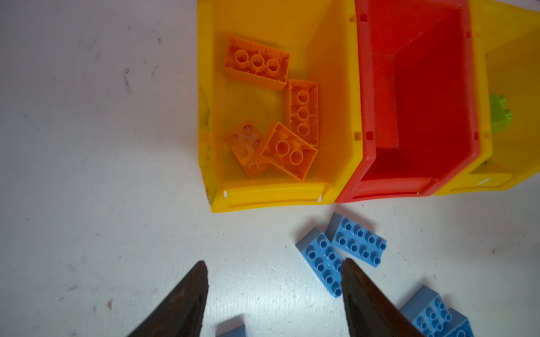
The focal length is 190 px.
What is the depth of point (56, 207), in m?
0.172
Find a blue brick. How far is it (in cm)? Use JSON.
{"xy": [314, 246], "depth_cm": 19.9}
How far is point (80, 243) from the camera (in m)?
0.175
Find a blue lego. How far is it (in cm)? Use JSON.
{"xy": [349, 236], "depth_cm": 20.8}
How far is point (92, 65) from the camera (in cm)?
18.1
